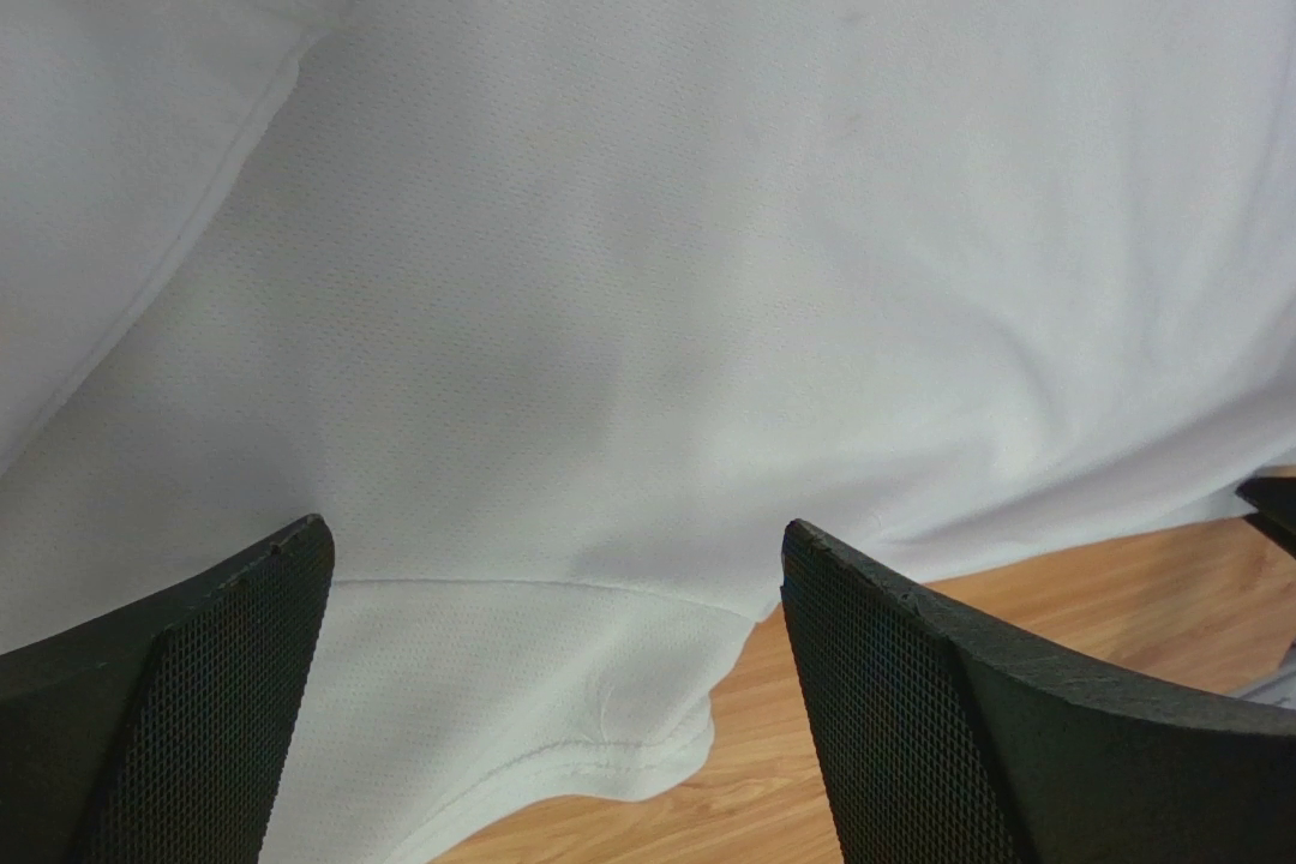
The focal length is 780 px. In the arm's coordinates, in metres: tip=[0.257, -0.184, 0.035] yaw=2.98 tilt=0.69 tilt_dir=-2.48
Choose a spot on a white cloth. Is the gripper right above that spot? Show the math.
White cloth: pixel (646, 277)
Where the gripper would land: (494, 483)
Offset right in the picture ~ 0.037 m
Offset up in the picture ~ 0.042 m
Picture right, in the arm's axes = (cos(yaw), sin(yaw)) = (cos(2.98), sin(2.98)) = (-0.987, 0.161)
Picture up, in the arm's axes = (-sin(yaw), cos(yaw)) = (-0.161, -0.987)
Move = offset right * picture right + offset up * picture up = 0.037 * (-0.987, 0.161) + 0.042 * (-0.161, -0.987) = (-0.043, -0.035) m
New position = tip + move = (0.257, -0.184) + (-0.043, -0.035) = (0.214, -0.219) m
Distance to move = sqrt((-0.043)**2 + (-0.035)**2) = 0.055 m
Lined up (within 0.02 m)? 0.055 >= 0.02, so no
